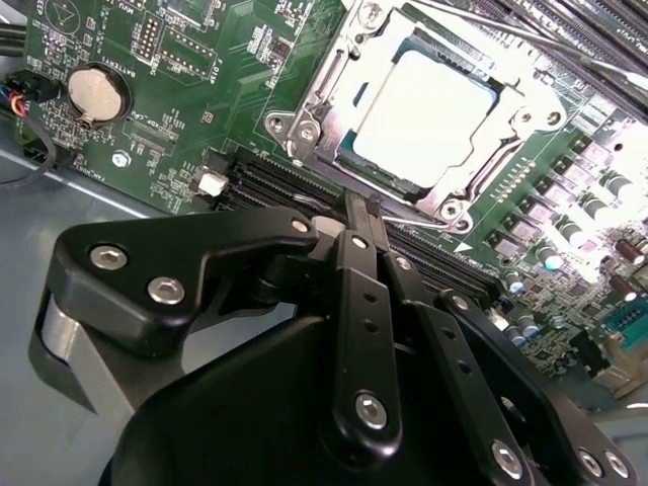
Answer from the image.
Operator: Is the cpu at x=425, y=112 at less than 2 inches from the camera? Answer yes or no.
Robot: No
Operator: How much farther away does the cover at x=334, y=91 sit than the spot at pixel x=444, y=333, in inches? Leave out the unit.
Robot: 2.1
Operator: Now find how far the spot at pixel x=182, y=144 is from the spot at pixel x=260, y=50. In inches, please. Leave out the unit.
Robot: 2.0
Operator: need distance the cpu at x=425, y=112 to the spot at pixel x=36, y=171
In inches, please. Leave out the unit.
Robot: 5.9
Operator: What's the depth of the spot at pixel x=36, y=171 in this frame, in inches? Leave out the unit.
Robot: 6.0
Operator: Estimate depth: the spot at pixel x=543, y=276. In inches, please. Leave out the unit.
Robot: 7.8
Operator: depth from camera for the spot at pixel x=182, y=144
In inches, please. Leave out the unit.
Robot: 6.6
